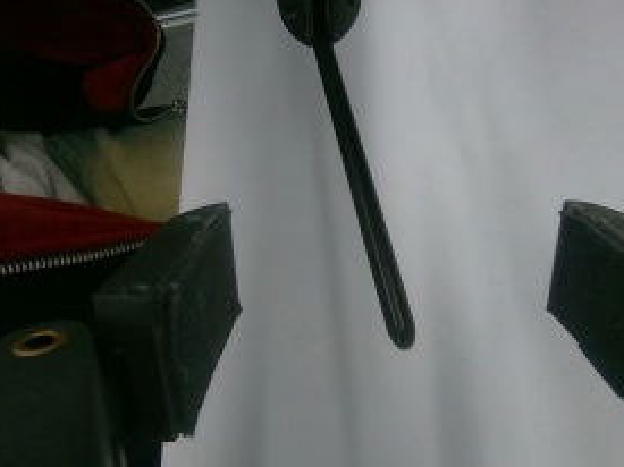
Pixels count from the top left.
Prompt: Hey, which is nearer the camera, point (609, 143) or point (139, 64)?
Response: point (609, 143)

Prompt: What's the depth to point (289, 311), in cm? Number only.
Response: 20.9

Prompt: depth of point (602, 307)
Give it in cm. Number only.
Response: 8.4

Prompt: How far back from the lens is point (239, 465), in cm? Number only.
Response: 19.1

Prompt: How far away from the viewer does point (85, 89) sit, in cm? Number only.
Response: 37.8

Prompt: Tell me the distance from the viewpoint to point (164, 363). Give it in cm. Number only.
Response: 7.2

